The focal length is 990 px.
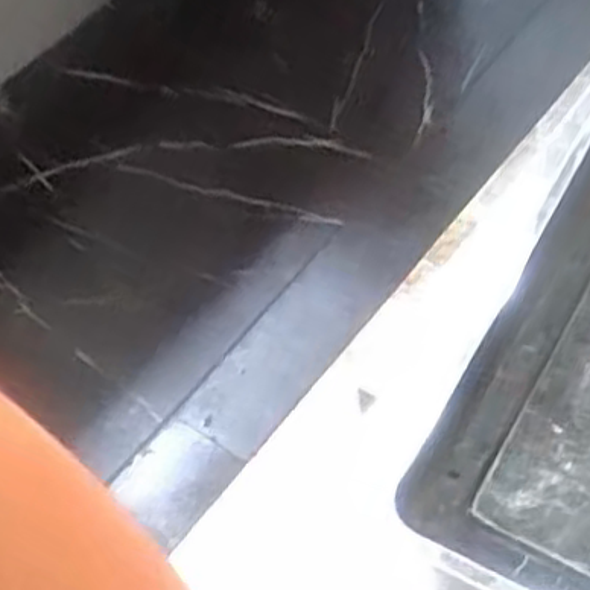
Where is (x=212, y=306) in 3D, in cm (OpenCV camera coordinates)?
(-13.7, 2.3, 170.9)

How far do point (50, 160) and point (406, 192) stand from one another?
594 millimetres

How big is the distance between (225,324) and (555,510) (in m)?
1.127

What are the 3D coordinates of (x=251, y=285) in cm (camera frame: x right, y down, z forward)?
(-6.9, -1.2, 167.7)

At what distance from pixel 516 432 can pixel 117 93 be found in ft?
4.591

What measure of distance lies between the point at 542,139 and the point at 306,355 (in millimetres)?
518

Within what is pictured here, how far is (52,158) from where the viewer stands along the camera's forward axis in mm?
1756

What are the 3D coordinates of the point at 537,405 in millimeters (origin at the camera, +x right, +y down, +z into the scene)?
(155, 70, 619)

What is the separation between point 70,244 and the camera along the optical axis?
5.852 feet

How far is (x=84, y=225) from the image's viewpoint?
1794 millimetres

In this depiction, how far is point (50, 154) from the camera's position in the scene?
1753 millimetres

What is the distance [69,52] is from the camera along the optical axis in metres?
1.876

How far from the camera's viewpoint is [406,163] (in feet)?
5.777

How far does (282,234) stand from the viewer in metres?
1.680

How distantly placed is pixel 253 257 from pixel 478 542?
1.138 metres

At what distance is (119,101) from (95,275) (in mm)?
321

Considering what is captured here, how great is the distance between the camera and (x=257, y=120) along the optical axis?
180.6 cm

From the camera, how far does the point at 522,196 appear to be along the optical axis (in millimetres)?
1615
